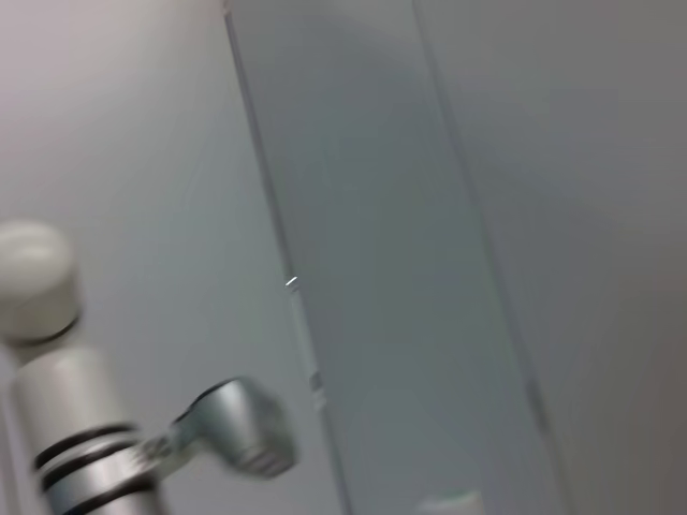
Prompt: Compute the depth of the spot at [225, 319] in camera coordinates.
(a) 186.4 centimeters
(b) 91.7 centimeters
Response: (b)

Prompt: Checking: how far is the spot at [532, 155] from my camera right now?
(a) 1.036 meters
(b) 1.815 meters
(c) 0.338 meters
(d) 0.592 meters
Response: (d)

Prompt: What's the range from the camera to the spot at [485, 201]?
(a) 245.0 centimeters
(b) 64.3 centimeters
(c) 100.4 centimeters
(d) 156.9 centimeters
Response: (b)

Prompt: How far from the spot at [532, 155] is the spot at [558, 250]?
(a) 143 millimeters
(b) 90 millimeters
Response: (b)

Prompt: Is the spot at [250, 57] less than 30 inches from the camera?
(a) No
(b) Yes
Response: (a)

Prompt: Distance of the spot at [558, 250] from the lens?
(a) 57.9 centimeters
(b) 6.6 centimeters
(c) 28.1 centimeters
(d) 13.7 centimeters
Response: (a)

